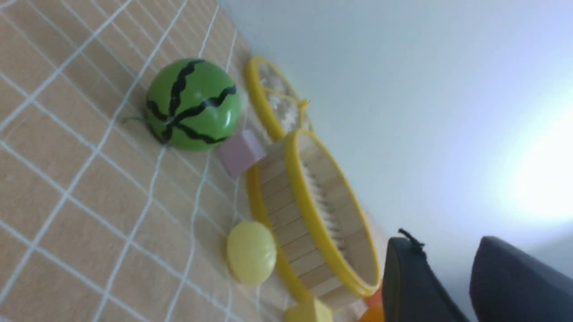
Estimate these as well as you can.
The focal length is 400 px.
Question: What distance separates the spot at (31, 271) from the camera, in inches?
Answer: About 7.7 in

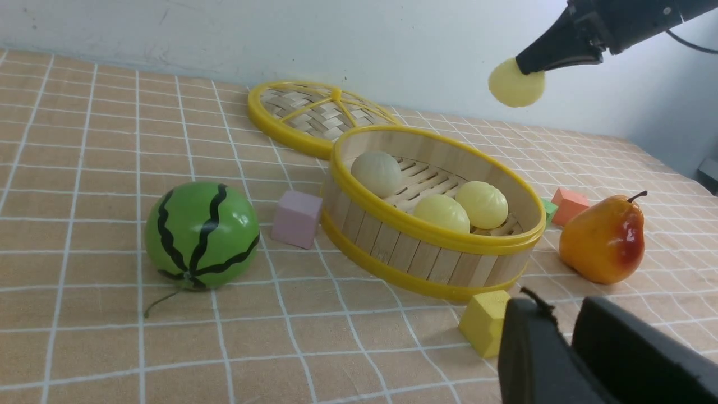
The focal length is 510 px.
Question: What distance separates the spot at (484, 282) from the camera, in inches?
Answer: About 17.2 in

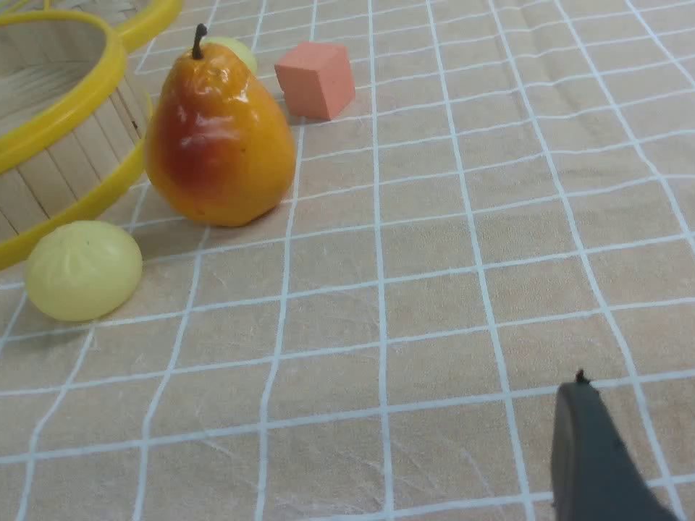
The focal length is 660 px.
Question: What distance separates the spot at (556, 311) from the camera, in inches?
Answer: About 11.0 in

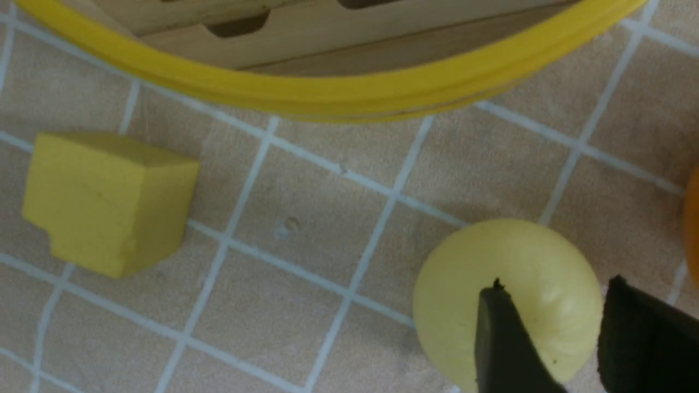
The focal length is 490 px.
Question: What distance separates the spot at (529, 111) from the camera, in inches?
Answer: About 6.3 in

